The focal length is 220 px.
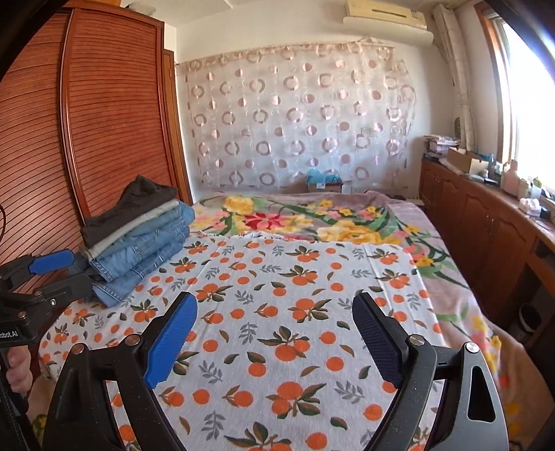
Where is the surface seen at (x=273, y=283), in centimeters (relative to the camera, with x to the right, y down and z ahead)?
(-0.7, 11.4, 42.3)

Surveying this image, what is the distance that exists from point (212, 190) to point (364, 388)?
91.98 inches

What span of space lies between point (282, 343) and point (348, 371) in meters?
0.110

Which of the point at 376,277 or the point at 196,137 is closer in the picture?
the point at 376,277

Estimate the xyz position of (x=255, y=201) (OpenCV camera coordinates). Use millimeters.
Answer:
(-139, -154, 1419)

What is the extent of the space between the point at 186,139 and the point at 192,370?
229.2 cm

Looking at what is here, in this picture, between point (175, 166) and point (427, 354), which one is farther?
point (175, 166)

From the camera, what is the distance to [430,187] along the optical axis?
1674 mm

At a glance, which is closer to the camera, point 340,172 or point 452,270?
point 452,270

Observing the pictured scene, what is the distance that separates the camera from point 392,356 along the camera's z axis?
2.66 inches

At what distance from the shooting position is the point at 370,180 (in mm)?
1998

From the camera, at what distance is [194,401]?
0.690ft

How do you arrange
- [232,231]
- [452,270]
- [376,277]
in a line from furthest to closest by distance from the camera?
[232,231] > [452,270] > [376,277]

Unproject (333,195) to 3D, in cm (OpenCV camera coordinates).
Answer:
(37.9, -20.2, 144.5)

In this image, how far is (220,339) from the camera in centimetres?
31.0

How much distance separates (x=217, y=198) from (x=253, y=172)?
2.597 ft

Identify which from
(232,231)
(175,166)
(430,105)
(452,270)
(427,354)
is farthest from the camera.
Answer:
(430,105)

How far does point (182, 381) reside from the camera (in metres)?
0.238

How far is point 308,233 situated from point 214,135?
1551mm

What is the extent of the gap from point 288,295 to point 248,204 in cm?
103.7

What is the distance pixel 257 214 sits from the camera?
4.214 ft

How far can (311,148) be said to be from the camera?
1976 millimetres

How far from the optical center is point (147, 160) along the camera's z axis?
3.273 ft
